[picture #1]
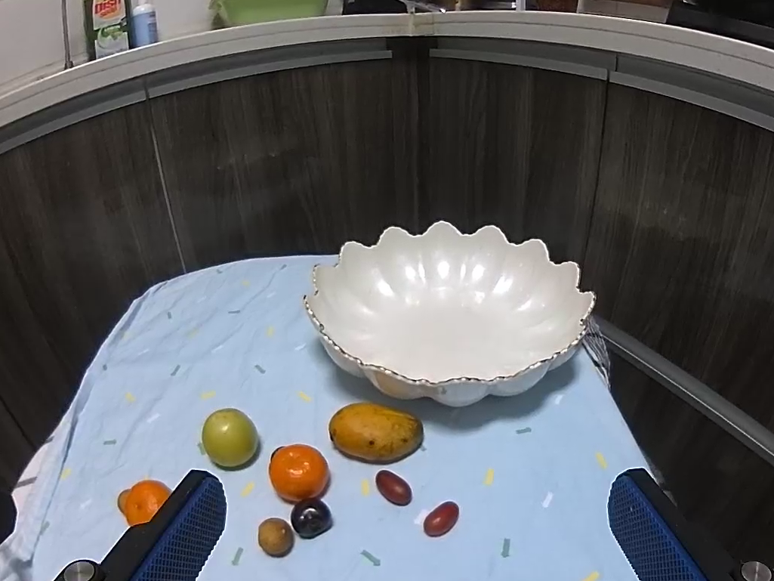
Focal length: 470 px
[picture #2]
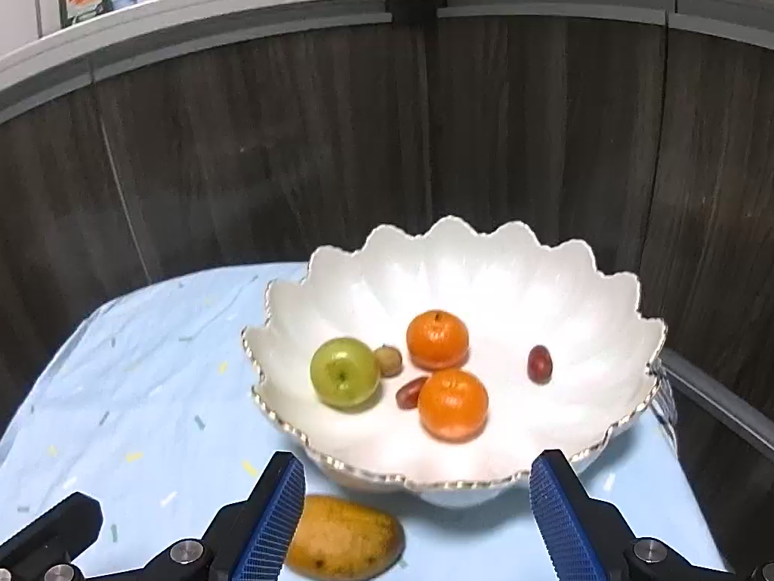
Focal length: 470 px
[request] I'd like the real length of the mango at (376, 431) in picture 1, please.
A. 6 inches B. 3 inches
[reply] B
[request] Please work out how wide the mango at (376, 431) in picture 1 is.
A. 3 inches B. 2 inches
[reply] B
